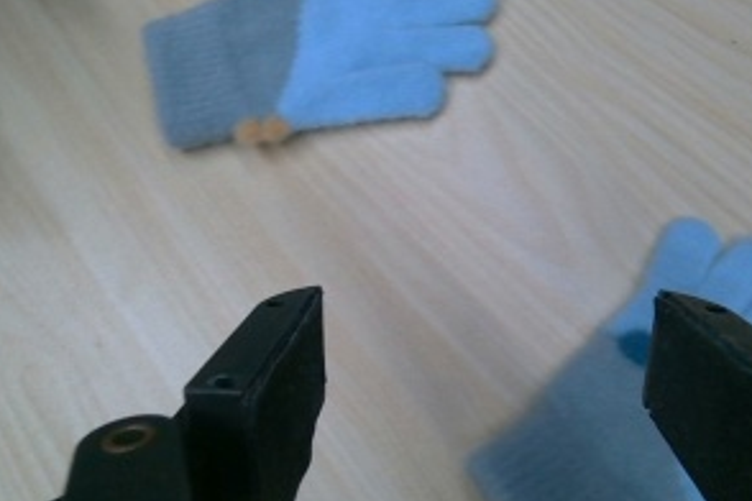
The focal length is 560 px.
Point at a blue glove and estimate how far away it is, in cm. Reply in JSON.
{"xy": [305, 52], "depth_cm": 21.2}
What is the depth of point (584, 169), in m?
0.204
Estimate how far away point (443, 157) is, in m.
0.208
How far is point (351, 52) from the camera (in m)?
0.212
